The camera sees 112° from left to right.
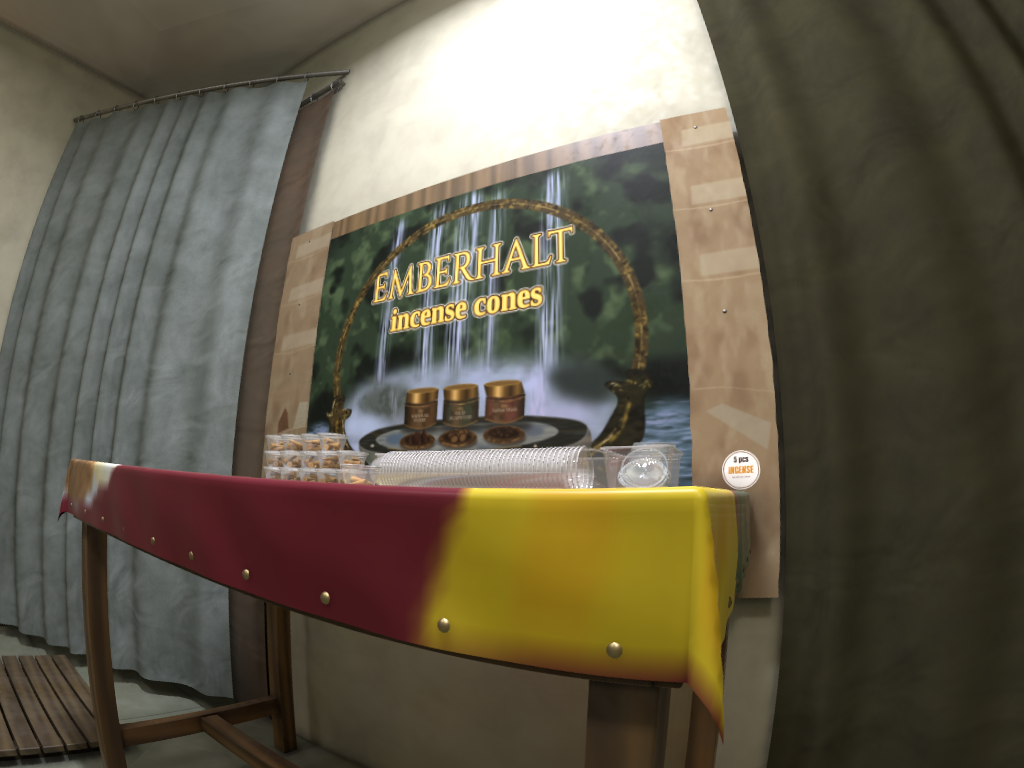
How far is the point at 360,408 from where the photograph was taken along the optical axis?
46.28 inches

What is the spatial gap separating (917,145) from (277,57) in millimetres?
2343

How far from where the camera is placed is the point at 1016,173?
1.521 ft

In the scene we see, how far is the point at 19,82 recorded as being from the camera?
4.191ft

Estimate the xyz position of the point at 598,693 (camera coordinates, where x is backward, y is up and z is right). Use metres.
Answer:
(-0.277, -0.189, 0.053)

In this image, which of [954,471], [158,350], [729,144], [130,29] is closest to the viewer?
[954,471]

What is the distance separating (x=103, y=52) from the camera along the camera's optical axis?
5.012 feet

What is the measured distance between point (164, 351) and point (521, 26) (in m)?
1.45

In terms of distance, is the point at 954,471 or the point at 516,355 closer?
the point at 954,471

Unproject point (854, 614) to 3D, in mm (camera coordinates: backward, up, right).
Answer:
(-600, -339, 504)

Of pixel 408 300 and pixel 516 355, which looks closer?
pixel 516 355

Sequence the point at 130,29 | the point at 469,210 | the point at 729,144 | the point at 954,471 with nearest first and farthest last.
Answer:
1. the point at 954,471
2. the point at 729,144
3. the point at 469,210
4. the point at 130,29

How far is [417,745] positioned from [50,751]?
2.882 feet

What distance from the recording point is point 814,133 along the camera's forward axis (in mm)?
761

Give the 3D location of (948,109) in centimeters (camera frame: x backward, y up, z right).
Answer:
(-55.8, 45.1, 71.7)

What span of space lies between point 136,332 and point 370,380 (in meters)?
0.92

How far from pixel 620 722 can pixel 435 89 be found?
5.159 feet

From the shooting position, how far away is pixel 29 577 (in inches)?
46.35

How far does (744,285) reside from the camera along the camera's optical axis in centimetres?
81.5

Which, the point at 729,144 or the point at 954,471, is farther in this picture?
the point at 729,144

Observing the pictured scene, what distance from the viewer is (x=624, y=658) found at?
0.815 feet

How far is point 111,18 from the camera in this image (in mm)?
1361

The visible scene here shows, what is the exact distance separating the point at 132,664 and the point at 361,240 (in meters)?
1.51
